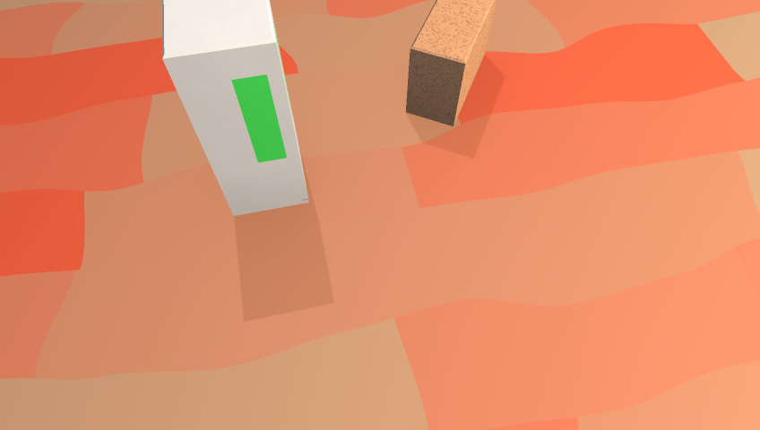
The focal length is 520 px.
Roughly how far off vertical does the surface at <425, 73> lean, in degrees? 0
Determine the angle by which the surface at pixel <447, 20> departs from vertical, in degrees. 90
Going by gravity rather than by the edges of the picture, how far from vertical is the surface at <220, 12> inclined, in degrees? 90
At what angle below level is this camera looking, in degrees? 59
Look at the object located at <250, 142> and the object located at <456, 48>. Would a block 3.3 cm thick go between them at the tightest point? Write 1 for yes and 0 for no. 1
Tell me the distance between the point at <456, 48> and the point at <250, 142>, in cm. 9.4
